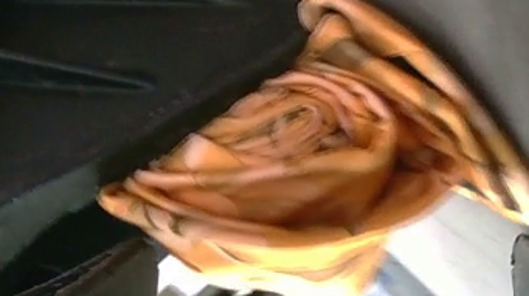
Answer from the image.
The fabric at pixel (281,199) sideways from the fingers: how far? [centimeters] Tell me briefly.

About 1.0 cm to the left, I think.

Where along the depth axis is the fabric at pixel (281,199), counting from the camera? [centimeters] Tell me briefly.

Roughly 11.8 cm from the viewpoint.

